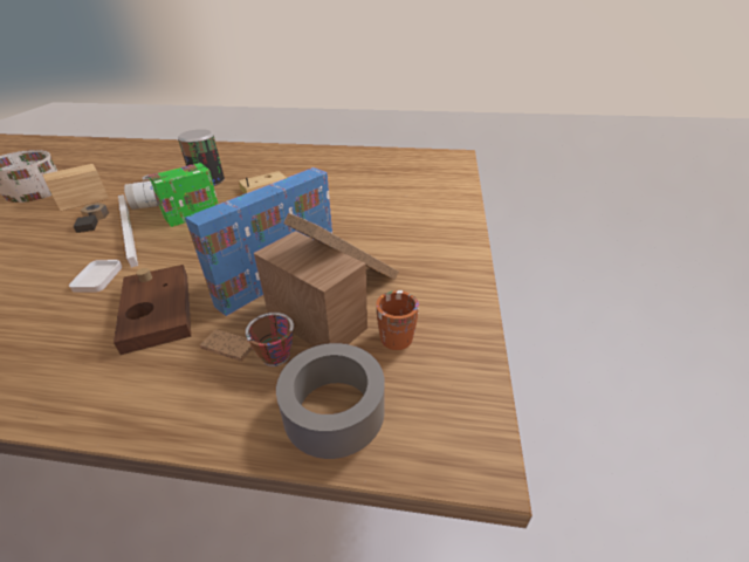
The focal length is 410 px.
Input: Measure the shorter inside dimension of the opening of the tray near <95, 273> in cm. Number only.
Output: 4.4
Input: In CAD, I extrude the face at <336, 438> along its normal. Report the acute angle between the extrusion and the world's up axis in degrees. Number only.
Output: 90
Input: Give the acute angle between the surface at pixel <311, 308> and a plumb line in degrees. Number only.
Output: 0
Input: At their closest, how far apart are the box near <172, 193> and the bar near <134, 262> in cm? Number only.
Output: 5.9
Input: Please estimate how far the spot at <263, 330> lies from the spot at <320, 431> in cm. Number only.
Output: 17.7
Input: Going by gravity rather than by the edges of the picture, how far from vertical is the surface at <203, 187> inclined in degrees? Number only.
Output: 0
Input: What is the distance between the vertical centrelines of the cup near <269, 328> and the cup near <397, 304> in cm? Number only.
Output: 15.5
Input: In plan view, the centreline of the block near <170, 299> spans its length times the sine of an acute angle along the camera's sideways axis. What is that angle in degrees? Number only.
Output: 21
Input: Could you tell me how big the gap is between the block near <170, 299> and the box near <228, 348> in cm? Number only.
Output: 2.7
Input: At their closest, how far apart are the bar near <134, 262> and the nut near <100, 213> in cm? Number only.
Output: 2.4
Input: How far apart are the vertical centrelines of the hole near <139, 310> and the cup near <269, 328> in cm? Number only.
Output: 20.2
